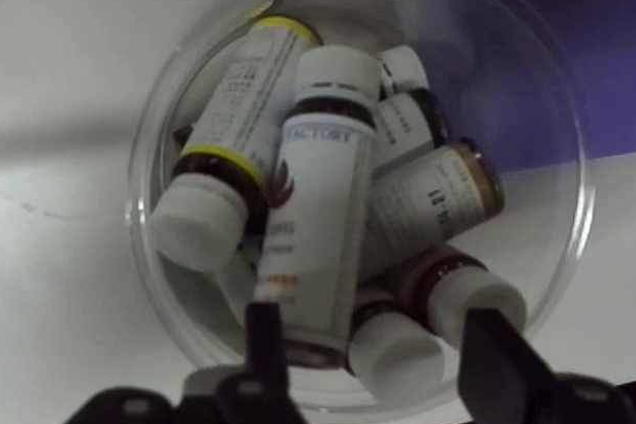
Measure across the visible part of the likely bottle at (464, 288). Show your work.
Physical size ≈ 2.2 cm
Opposite edges: (433, 332), (482, 264)
Size in the image = √((482 − 433)² + (332 − 264)²) = 84 px
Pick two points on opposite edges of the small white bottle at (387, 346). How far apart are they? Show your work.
Physical size ≈ 2.0 cm
Opposite edges: (357, 377), (414, 320)
Size in the image = √((414 − 357)² + (377 − 320)²) = 81 px
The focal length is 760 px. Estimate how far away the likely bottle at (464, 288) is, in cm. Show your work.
Depth = focal length × physical size ÷ size in the image = 760 × 2.2 ÷ 84 = 19.9 cm
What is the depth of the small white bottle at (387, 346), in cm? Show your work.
Depth = focal length × physical size ÷ size in the image = 760 × 2.0 ÷ 81 = 18.8 cm
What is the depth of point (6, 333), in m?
0.253
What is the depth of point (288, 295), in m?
0.176
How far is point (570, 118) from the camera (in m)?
0.264
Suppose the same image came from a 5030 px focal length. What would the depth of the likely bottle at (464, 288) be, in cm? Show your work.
Depth = focal length × physical size ÷ size in the image = 5030 × 2.2 ÷ 84 = 131.7 cm
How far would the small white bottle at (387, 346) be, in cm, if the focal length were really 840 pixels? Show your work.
Depth = focal length × physical size ÷ size in the image = 840 × 2.0 ÷ 81 = 20.7 cm
